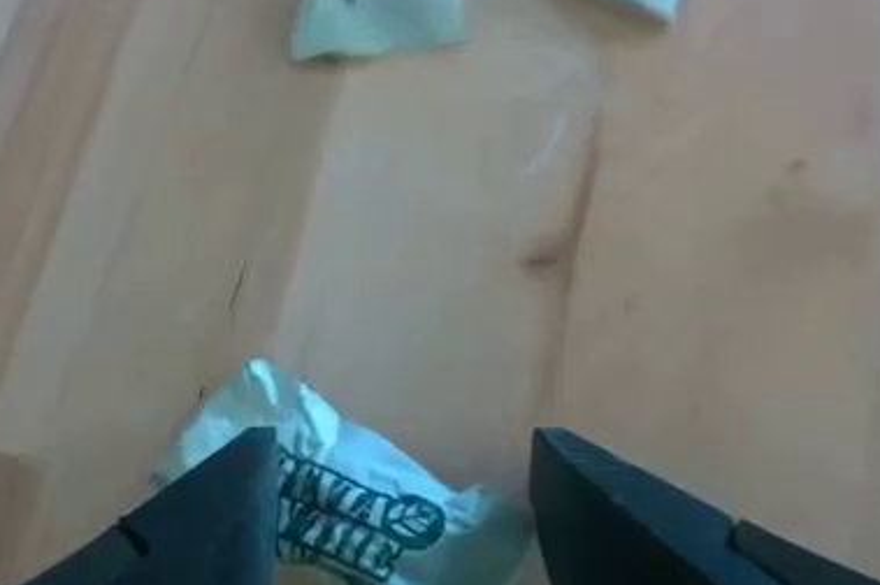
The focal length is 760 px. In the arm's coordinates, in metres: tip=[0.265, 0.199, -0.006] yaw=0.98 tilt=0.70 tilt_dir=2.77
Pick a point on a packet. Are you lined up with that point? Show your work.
Packet: pixel (416, 544)
Going straight down, the gripper lands at: (425, 469)
Offset right in the picture ≈ -0.001 m
Offset up in the picture ≈ -0.011 m
Picture right, in the arm's axes = (cos(yaw), sin(yaw)) = (cos(0.98), sin(0.98)) = (0.557, 0.830)
Picture up, in the arm's axes = (-sin(yaw), cos(yaw)) = (-0.830, 0.557)
Move = offset right * picture right + offset up * picture up = -0.001 * (0.557, 0.830) + (-0.011) * (-0.830, 0.557) = (0.009, -0.007) m
Goal = tip + move = (0.265, 0.199) + (0.009, -0.007) = (0.274, 0.192) m
Distance to move = sqrt(0.009^2 + (-0.007)^2) = 0.011 m
Lined up (within 0.02 m)? 0.011 < 0.02, so yes
